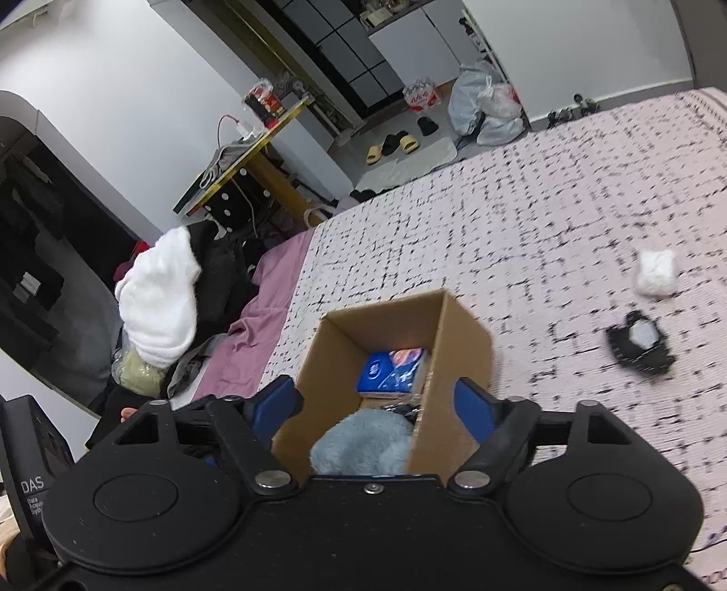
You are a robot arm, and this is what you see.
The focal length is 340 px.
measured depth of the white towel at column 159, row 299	72.7 cm
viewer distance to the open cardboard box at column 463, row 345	25.0 cm
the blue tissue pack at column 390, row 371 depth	33.9 cm
